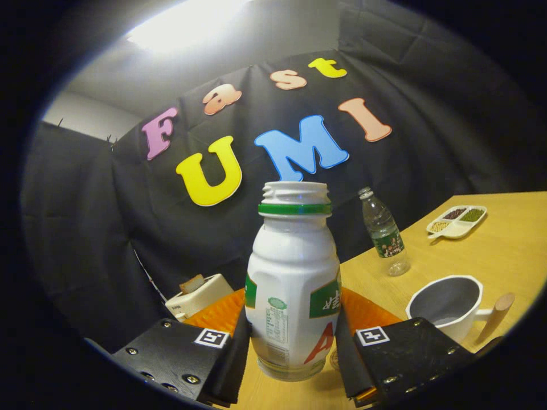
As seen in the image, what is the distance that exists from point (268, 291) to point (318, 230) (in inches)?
1.69

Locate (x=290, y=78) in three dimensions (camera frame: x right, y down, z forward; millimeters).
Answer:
(71, -845, 842)

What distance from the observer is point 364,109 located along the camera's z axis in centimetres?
76.1

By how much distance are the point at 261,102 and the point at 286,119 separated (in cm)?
19.3

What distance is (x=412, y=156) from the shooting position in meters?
0.706

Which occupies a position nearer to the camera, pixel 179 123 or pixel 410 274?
pixel 410 274

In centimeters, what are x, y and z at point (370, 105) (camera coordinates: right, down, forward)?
(48.9, -61.4, 75.6)

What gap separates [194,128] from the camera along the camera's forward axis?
2.886 ft

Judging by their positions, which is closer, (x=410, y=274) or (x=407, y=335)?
(x=407, y=335)

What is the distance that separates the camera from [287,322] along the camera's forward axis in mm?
77

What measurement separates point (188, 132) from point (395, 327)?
110.9 centimetres

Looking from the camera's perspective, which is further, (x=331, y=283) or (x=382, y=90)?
(x=382, y=90)

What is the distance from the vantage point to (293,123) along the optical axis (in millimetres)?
808

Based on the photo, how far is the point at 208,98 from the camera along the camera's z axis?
90.2 cm

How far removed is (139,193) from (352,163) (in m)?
1.090

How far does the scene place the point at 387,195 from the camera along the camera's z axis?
2.356 feet

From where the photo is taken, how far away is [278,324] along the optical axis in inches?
3.09
